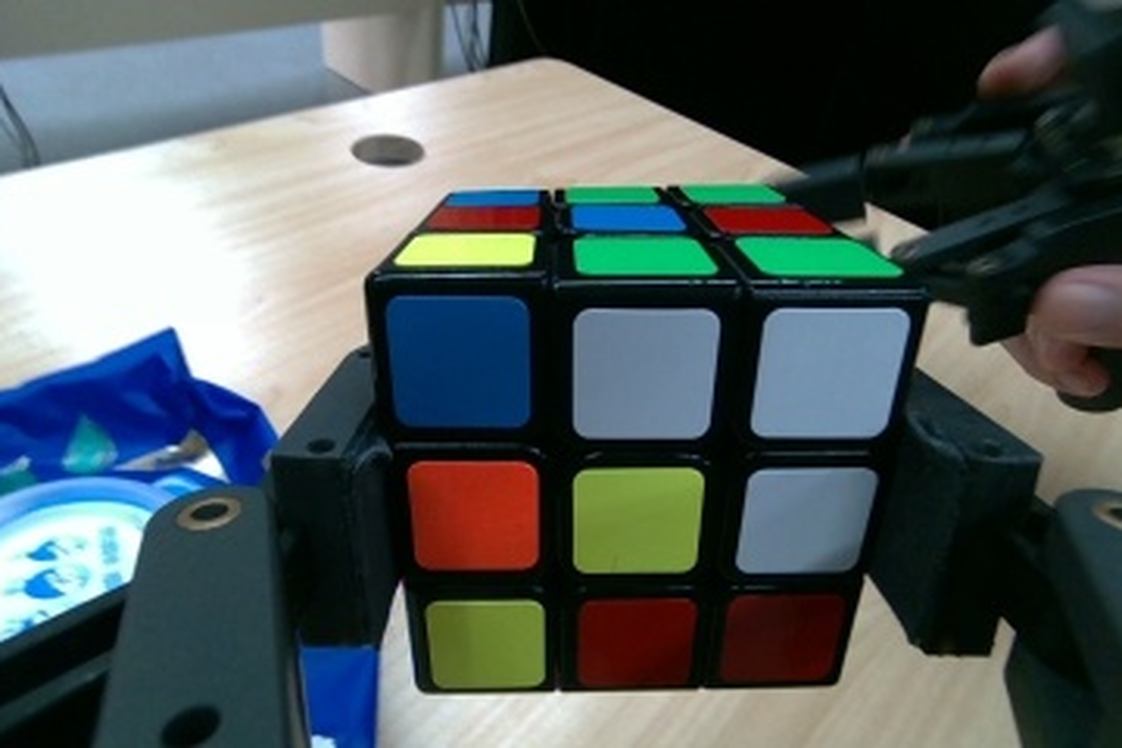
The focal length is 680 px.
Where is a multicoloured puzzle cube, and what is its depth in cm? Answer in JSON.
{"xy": [643, 341], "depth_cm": 7.5}
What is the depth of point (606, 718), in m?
0.209
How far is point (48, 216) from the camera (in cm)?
36.2
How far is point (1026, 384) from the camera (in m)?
0.361
